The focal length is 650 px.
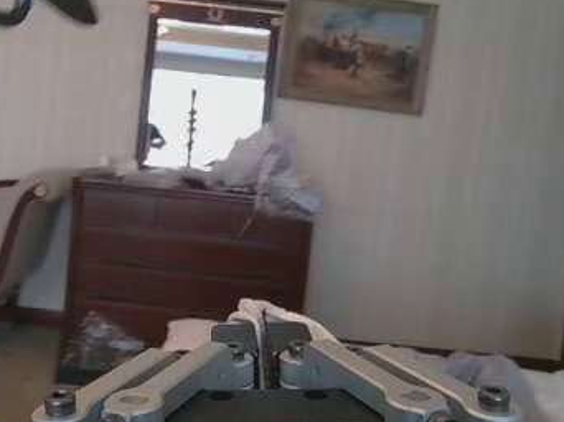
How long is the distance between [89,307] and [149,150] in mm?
900

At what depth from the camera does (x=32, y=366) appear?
2.886m

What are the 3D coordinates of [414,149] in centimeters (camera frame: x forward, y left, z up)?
(364.5, -72.1, 34.3)

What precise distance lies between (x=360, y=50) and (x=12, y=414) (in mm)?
2473

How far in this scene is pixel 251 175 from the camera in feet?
10.190

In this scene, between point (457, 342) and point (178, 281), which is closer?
point (178, 281)

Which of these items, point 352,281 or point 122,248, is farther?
point 352,281

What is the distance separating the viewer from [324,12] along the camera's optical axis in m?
3.508

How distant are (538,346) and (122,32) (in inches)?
114.09

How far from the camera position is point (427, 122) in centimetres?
363.9

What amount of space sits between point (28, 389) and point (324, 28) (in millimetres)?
2323

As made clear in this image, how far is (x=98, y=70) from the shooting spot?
3394 millimetres

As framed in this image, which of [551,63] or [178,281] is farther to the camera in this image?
[551,63]

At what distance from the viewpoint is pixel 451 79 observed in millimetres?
3632

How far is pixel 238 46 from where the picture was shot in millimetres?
3444

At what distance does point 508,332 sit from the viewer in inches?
149.80

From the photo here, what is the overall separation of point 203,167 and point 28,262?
3.319ft

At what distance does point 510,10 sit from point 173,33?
1841 mm

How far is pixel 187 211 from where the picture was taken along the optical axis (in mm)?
3049

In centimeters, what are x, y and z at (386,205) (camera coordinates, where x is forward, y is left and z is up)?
(365.5, -56.9, 3.5)

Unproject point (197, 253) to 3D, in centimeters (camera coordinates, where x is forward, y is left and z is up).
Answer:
(307.2, 40.5, -19.8)
